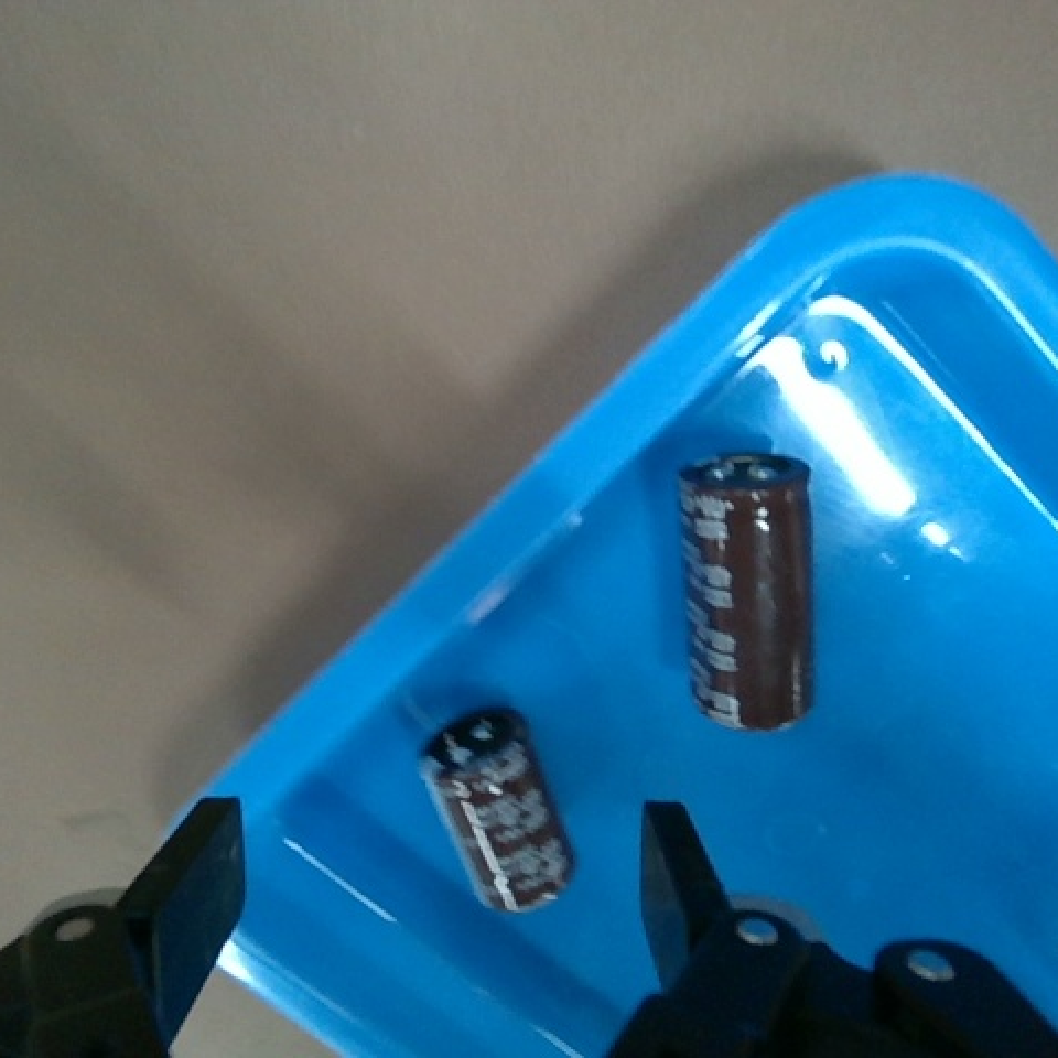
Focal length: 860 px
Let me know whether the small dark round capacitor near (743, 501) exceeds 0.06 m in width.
no
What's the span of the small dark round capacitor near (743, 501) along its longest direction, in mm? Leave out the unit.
65
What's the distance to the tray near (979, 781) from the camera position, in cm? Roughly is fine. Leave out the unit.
24
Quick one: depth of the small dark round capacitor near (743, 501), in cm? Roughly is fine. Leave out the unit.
18
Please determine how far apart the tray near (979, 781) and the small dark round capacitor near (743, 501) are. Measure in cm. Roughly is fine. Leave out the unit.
12
